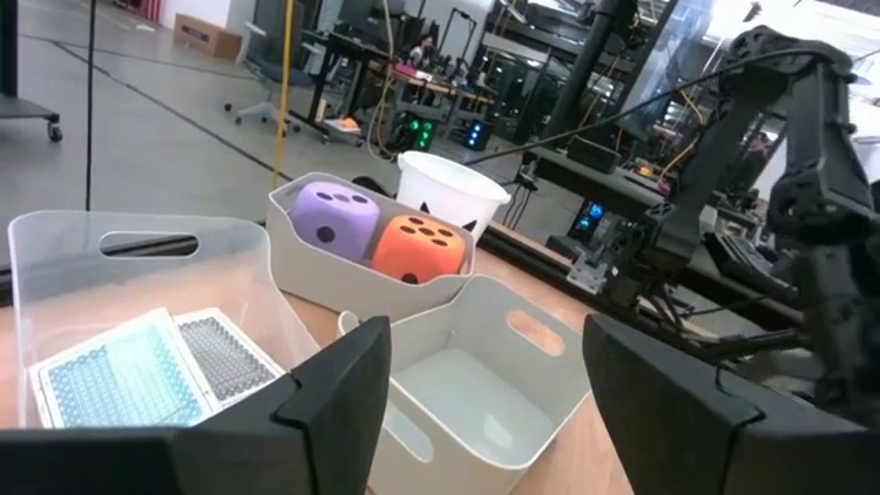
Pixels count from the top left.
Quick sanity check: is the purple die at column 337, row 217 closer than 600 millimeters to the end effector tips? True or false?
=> True.
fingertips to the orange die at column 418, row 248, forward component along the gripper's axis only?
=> 29.5 centimeters.
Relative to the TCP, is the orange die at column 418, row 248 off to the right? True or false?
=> False.
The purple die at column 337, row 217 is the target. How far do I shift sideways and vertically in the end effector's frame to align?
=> 11.0 centimeters to the left, then 5.6 centimeters down.
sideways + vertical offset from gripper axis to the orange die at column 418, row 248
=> 3.5 centimeters to the left, then 8.3 centimeters down.
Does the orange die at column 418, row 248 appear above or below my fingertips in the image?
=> Above.
